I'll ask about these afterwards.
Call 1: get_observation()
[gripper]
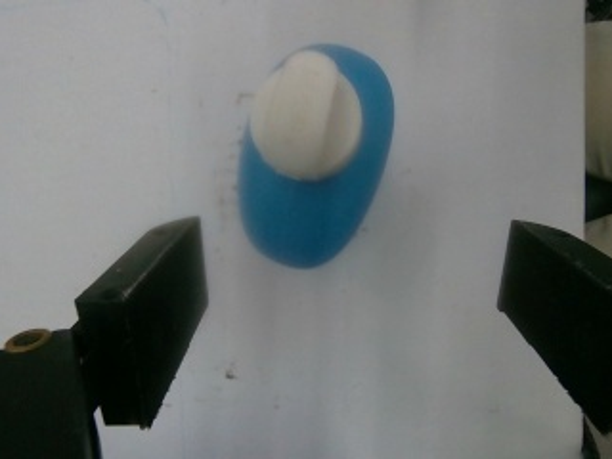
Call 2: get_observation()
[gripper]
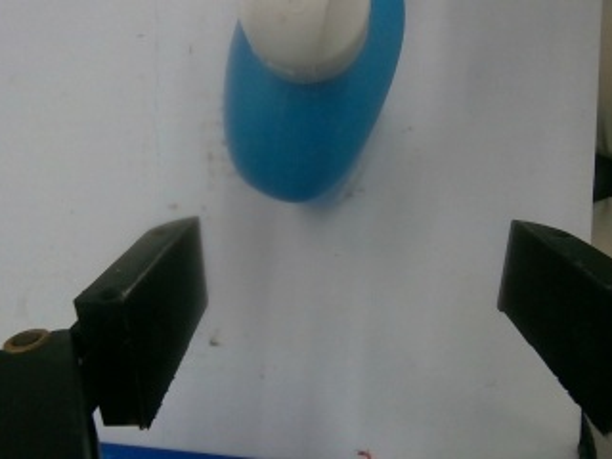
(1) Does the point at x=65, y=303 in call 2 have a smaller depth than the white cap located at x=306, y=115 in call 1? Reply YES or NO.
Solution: NO
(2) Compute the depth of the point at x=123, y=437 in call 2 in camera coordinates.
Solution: Approximately 0.314 m
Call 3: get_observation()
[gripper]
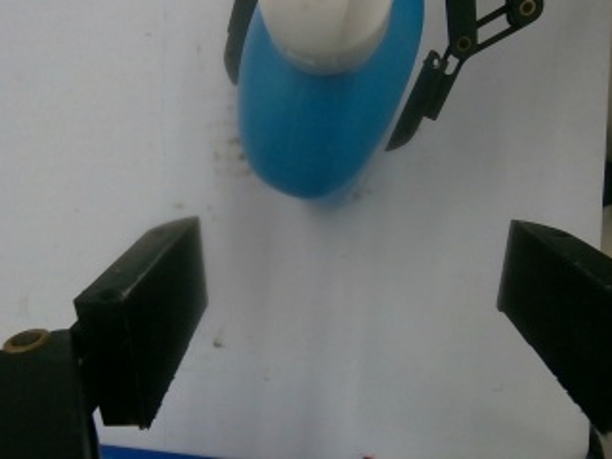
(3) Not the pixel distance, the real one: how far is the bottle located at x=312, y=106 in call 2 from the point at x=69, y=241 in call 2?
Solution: Approximately 0.267 m
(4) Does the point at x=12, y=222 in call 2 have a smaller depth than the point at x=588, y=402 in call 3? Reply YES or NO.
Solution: NO
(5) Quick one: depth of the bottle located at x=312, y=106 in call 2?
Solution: Approximately 0.118 m
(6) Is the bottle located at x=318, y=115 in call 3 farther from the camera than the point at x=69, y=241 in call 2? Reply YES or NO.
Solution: NO
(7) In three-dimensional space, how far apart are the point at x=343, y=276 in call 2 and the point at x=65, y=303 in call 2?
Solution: Approximately 0.210 m
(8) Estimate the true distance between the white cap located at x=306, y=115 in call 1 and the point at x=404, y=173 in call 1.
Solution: Approximately 0.200 m
